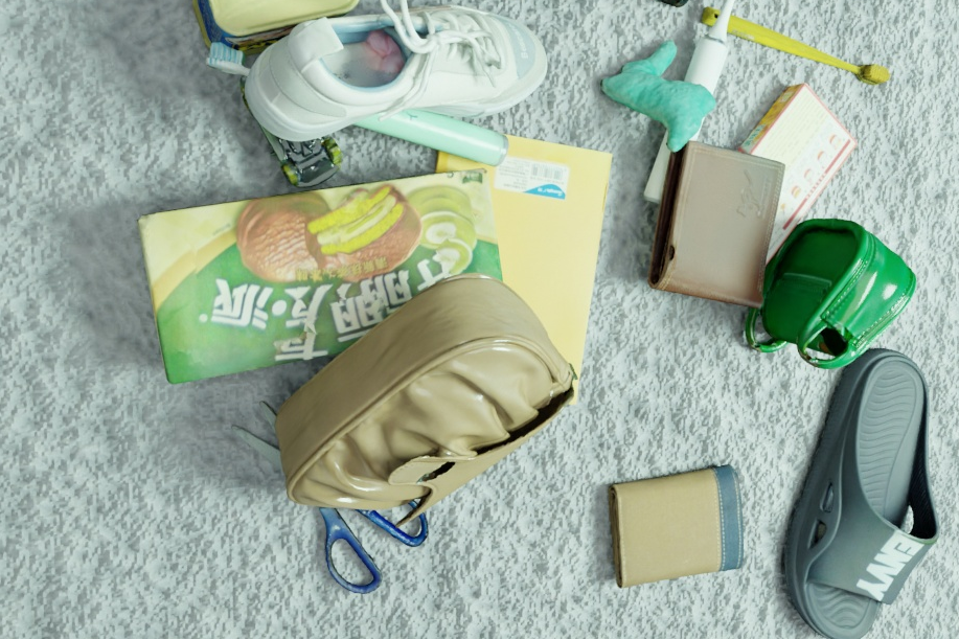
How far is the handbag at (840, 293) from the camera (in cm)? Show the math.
Edge pixels: (853, 221), (758, 351)
True span ~ 13.1 cm
Span in pixels = sqrt((853 - 758)**2 + (351 - 221)**2) = 161 px
Focal length ~ 960 px
Depth = focal length * true span / span in pixels = 960 * 13.1 / 161 = 78.1 cm
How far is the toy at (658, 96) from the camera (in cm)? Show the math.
Edge pixels: (626, 64), (686, 144)
True span ~ 7.9 cm
Span in pixels = sqrt((686 - 626)**2 + (144 - 64)**2) = 100 px
Depth = focal length * true span / span in pixels = 960 * 7.9 / 100 = 75.8 cm
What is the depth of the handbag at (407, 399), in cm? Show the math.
Edge pixels: (294, 502), (536, 317)
True span ~ 20.6 cm
Span in pixels = sqrt((536 - 294)**2 + (502 - 317)**2) = 305 px
Depth = focal length * true span / span in pixels = 960 * 20.6 / 305 = 64.8 cm
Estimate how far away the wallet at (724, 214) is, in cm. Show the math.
Edge pixels: (729, 149), (703, 298)
True span ~ 12.2 cm
Span in pixels = sqrt((729 - 703)**2 + (298 - 149)**2) = 151 px
Depth = focal length * true span / span in pixels = 960 * 12.2 / 151 = 77.6 cm
